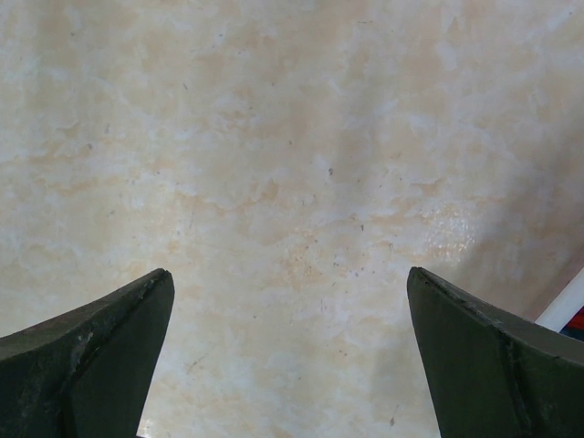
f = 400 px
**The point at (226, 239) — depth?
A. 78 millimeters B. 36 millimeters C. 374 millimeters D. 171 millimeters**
C

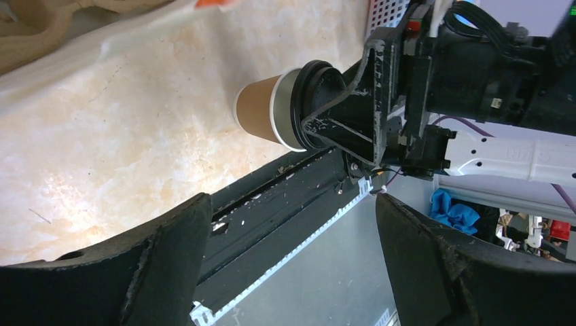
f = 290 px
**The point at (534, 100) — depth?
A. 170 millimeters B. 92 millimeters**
A

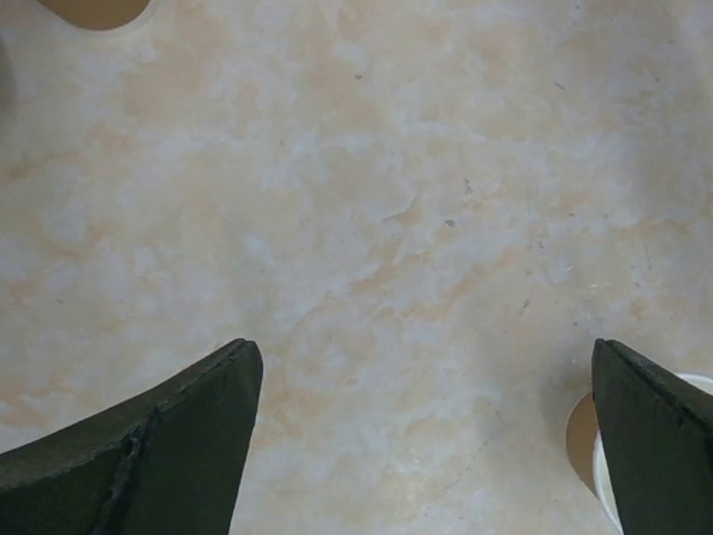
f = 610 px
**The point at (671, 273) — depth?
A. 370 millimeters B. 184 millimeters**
A

